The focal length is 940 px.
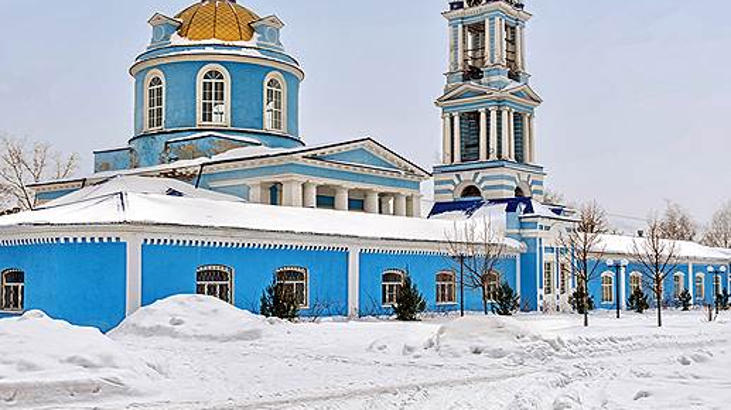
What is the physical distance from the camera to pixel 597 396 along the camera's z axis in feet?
35.2

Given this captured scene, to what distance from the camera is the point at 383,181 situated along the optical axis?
37.4m

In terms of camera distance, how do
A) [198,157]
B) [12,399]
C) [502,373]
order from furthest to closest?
1. [198,157]
2. [502,373]
3. [12,399]

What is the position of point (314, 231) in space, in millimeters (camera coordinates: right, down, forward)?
(-1520, 775, 28035)

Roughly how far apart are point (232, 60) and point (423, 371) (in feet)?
79.5

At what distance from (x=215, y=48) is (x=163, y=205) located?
1277 centimetres

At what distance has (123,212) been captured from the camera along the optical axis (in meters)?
24.1

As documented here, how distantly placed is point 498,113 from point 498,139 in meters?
1.17

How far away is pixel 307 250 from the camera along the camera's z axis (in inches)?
1096

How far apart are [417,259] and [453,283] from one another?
8.01ft

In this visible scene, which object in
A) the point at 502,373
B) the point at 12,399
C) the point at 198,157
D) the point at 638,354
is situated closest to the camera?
the point at 12,399

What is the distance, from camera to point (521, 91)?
143 ft

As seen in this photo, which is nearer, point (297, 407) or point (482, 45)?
point (297, 407)

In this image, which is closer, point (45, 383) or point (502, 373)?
point (45, 383)

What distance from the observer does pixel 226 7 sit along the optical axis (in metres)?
39.2

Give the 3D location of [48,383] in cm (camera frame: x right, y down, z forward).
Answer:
(-374, 211, 1103)

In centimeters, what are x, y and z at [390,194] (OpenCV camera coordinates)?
(101, -43, 3812)

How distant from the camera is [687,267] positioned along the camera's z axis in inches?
1899

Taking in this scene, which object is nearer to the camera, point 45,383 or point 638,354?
point 45,383

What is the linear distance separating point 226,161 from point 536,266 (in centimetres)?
1262

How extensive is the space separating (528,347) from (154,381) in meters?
7.76

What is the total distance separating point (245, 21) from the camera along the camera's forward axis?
38973 mm

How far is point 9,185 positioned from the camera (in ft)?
160
